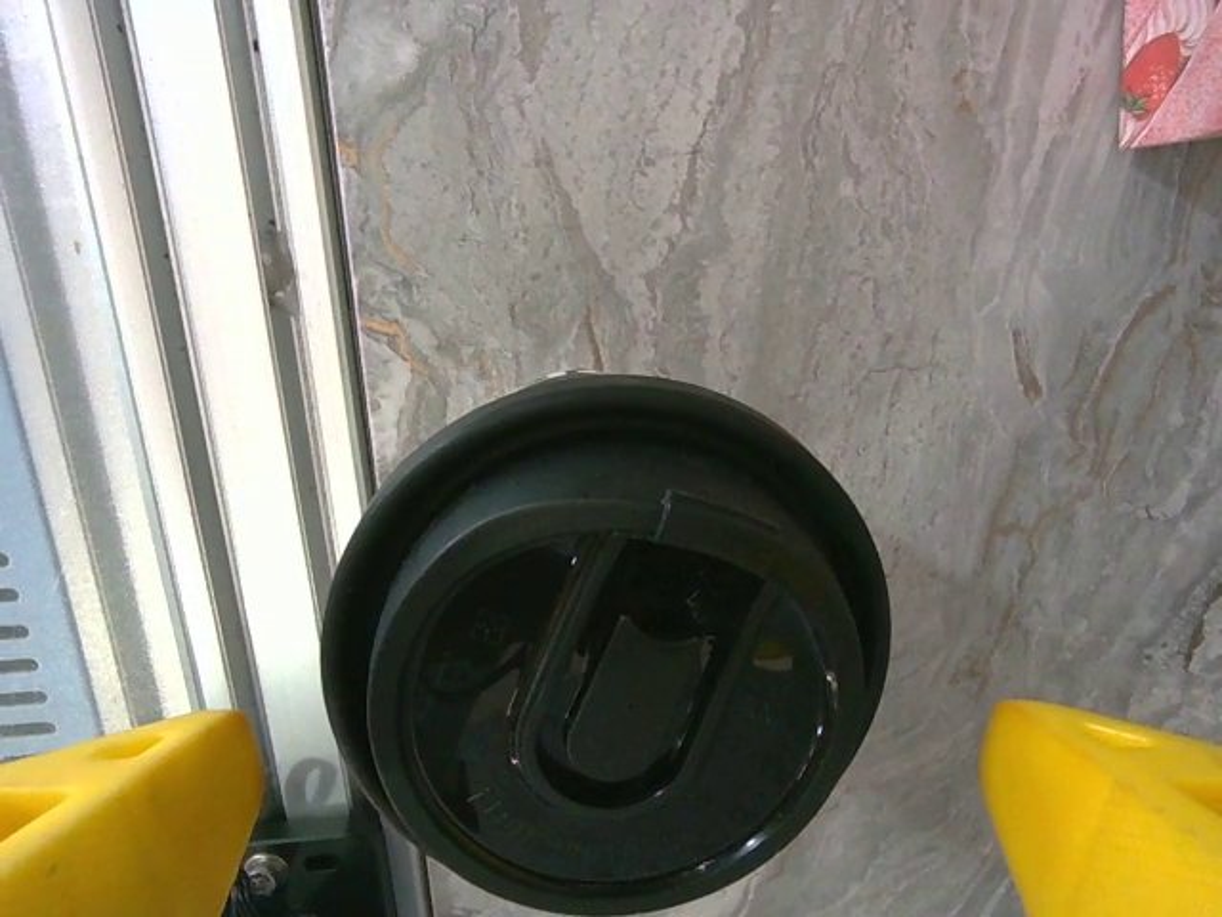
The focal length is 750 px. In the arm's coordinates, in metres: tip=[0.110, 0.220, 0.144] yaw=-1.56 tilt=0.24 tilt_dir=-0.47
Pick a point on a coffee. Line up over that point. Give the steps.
Coffee: pixel (608, 640)
Spot straight below the gripper: (612, 698)
Gap right in the image ~ 0.000 m
Gap up in the image ~ 0.009 m
Image right, in the arm's axes = (cos(yaw), sin(yaw)) = (cos(-1.56), sin(-1.56)) = (0.011, -1.000)
Image up, in the arm's axes = (-sin(yaw), cos(yaw)) = (1.000, 0.011)
Move = gap right * image right + gap up * image up = 0.000 * (0.011, -1.000) + 0.009 * (1.000, 0.011) = (0.009, 0.000) m
Goal = tip + move = (0.110, 0.220) + (0.009, 0.000) = (0.119, 0.220) m
Length of the move = sqrt(0.009**2 + 0.000**2) = 0.009 m
Lined up before moving (within 0.02 m)? 0.009 < 0.02, so yes
